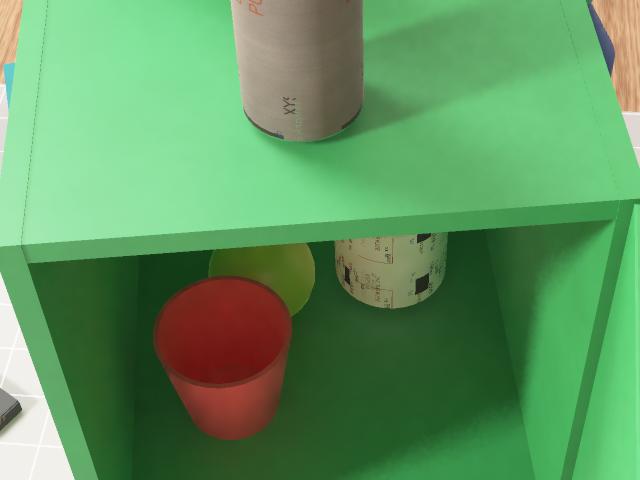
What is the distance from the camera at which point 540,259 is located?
2.282 feet

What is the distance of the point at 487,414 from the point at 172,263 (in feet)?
0.798

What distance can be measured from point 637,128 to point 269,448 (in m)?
0.395

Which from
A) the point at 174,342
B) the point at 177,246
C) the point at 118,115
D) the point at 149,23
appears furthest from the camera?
the point at 174,342

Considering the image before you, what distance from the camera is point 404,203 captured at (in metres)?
0.520

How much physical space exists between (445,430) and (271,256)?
0.153 meters

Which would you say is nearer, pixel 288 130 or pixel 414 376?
pixel 288 130

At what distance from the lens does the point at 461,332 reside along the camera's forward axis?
0.836 m

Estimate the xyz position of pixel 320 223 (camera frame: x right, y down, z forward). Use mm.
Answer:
(0, -7, 515)

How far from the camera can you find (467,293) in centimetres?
85.7

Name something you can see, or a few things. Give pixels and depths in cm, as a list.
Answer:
- cup (223, 350): 81.3 cm

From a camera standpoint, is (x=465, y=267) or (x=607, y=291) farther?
(x=465, y=267)

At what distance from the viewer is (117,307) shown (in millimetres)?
767

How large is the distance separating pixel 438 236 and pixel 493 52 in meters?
0.246

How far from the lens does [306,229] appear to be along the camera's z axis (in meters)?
0.517

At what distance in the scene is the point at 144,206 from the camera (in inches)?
20.61

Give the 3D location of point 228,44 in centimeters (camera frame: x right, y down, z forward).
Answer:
(-4.2, -9.0, 58.7)

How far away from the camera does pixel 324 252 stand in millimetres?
885
